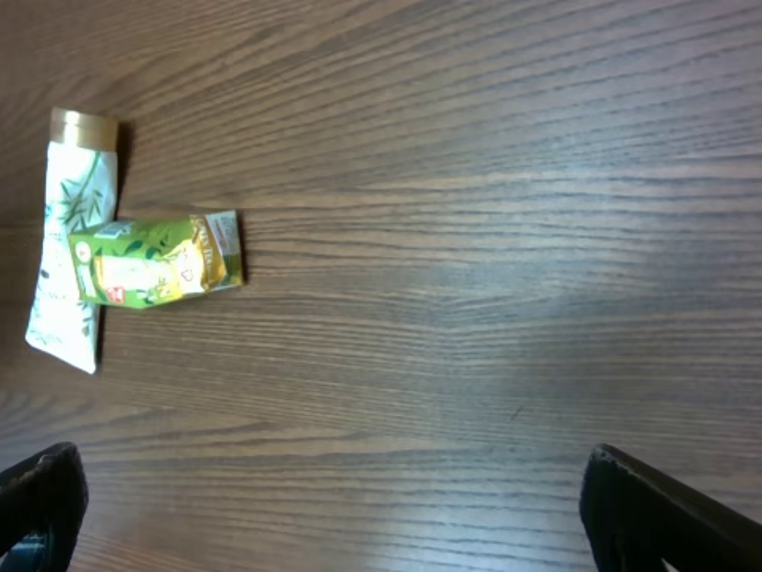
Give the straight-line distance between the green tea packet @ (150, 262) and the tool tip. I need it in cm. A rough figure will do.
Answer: 29
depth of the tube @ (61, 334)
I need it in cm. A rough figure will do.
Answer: 44
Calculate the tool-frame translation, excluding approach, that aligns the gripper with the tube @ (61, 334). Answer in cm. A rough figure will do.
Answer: 23 to the left; 15 down
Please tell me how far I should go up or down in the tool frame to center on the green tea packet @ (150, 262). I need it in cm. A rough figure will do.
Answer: 6 down
